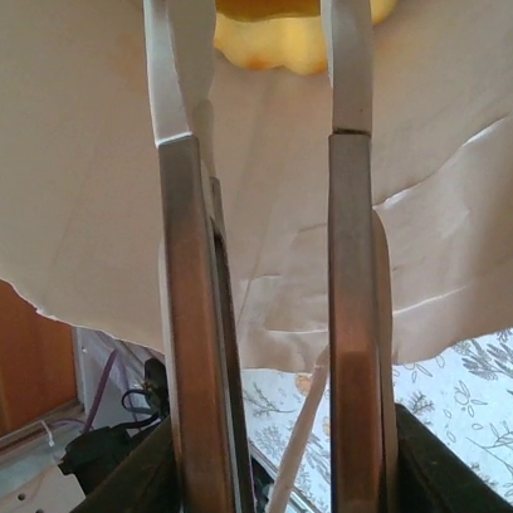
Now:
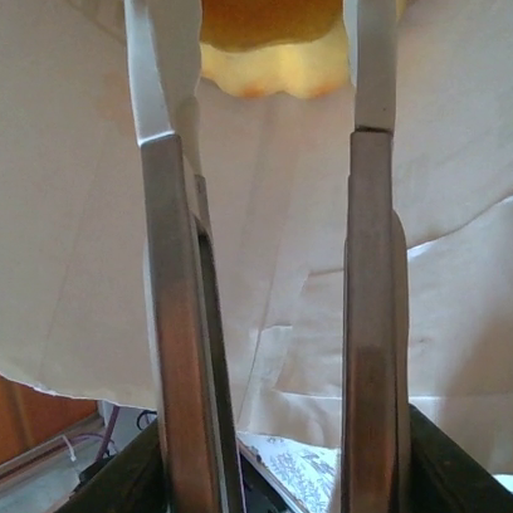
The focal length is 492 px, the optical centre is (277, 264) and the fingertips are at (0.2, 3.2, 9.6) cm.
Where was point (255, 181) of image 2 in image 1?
[252, 153]
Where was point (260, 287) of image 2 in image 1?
[253, 242]
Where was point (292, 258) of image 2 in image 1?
[284, 217]
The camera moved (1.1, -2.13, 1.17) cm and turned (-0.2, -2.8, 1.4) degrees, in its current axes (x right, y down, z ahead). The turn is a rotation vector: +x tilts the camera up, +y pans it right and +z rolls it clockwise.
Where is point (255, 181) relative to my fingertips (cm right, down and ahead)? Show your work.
Same point in image 1: (252, 153)
Lens distortion: small
Without the rotation = (252, 153) rotated by (0.2, 2.8, -1.4) degrees = (273, 152)
Parallax in y = 152 − 181 = -29 px
Pixels from centre = 152 − 264 = -112 px
Depth = (focal length × move down − pixels from centre × move ahead) ÷ parallax = (492 × (-2.13) − (-112) × 1.17) ÷ (-29) = (-1047.96 − (-131.04)) ÷ (-29) = -916.92 ÷ (-29) = 31.6 cm
Right of the camera = (x − centre x) × depth ÷ focal length = (255 − 277) × 31.6 ÷ 492 = -1.4 cm
Down from the camera = (y − centre y) × depth ÷ focal length = (181 − 264) × 31.6 ÷ 492 = -5.3 cm
Offset = (right, down, depth) − fingertips = (-1.4, -5.3, 31.6) − (0.2, 3.2, 9.6) = (-1.6, -8.5, 22.0) cm
Would the fingertips close on that exact spot? no
